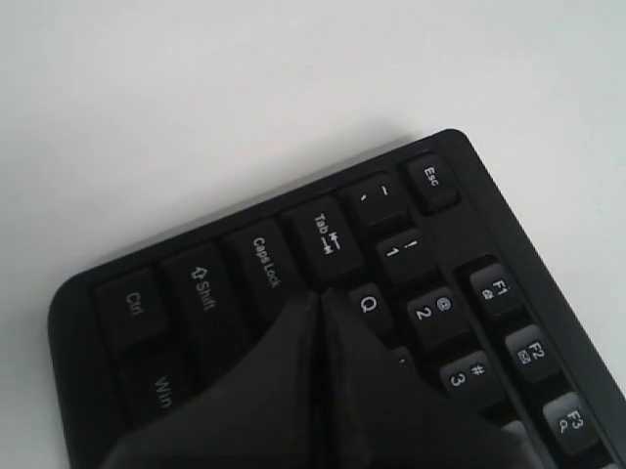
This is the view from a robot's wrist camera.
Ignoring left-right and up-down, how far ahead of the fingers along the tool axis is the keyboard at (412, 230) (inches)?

1.2

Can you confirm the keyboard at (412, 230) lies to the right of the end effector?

yep

